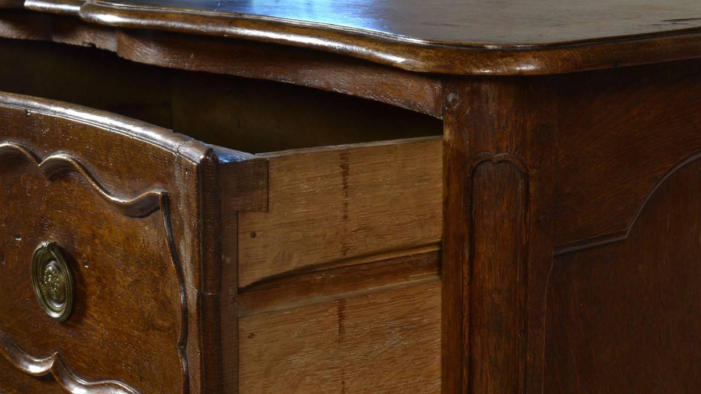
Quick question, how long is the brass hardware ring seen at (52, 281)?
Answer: 6.2 centimeters.
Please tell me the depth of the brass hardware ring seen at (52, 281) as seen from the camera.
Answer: 123.3 centimeters.
